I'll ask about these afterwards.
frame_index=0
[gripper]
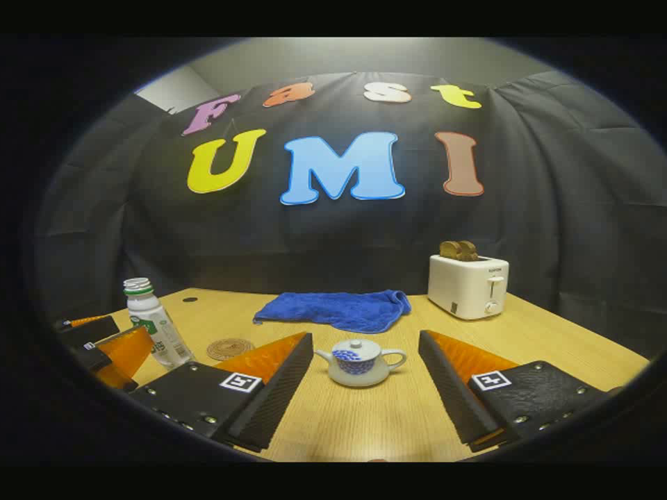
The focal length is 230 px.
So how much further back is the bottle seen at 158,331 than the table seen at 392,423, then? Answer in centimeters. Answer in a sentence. Behind the table seen at 392,423, at a greater camera distance, sits the bottle seen at 158,331, by 2.7 centimetres.
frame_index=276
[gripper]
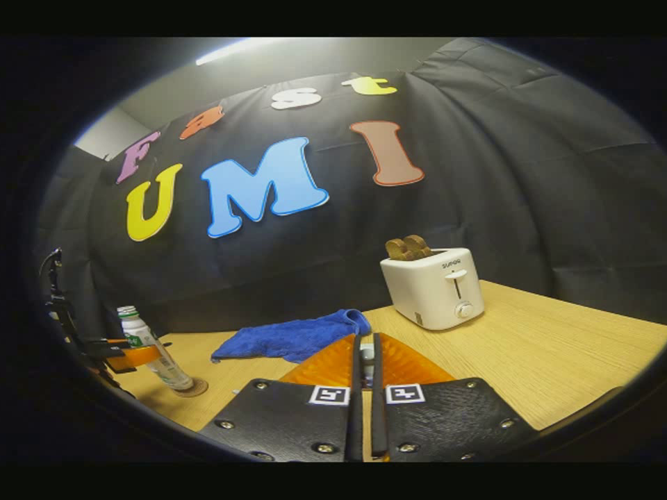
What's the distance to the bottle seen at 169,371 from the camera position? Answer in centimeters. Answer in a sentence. The distance between the lens and the bottle seen at 169,371 is 24.8 centimetres.
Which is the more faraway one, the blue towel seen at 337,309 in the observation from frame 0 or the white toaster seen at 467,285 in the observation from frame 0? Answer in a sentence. From the camera's viewpoint, the farther of the blue towel seen at 337,309 in the observation from frame 0 and the white toaster seen at 467,285 in the observation from frame 0 is the blue towel.
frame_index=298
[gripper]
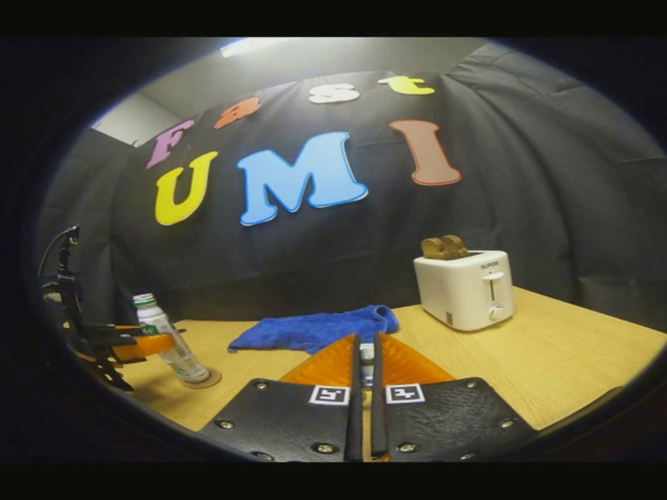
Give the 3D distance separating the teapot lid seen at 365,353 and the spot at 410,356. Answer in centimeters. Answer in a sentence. distance from the teapot lid seen at 365,353 to the spot at 410,356 is roughly 2.5 centimetres
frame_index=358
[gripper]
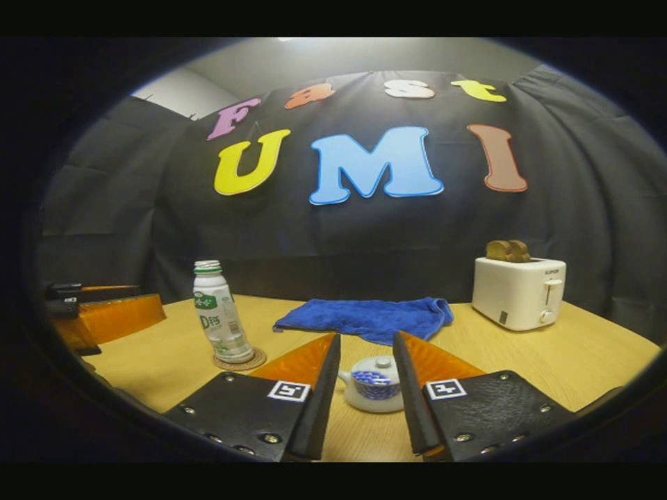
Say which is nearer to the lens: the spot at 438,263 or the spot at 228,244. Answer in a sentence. Of the spot at 438,263 and the spot at 228,244, the camera is closer to the spot at 438,263.
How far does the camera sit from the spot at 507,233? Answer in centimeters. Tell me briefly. The spot at 507,233 sits 47.6 centimetres from the camera.
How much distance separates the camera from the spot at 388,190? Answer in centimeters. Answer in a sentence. The estimated depth of the spot at 388,190 from the camera is 57.6 centimetres.
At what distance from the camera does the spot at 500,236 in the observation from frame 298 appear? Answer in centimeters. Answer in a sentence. The distance between the camera and the spot at 500,236 in the observation from frame 298 comes out to 49.2 centimetres.
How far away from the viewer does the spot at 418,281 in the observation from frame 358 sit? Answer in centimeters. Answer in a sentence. The distance from the camera to the spot at 418,281 in the observation from frame 358 is 59.2 centimetres.
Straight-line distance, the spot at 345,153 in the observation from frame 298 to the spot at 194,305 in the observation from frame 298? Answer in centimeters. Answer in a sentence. The straight-line distance between the spot at 345,153 in the observation from frame 298 and the spot at 194,305 in the observation from frame 298 is 77.0 centimetres.
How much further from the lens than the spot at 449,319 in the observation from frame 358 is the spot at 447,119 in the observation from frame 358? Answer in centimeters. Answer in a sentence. The camera's distance to the spot at 447,119 in the observation from frame 358 is greater than its distance to the spot at 449,319 in the observation from frame 358 by 7.2 centimetres.
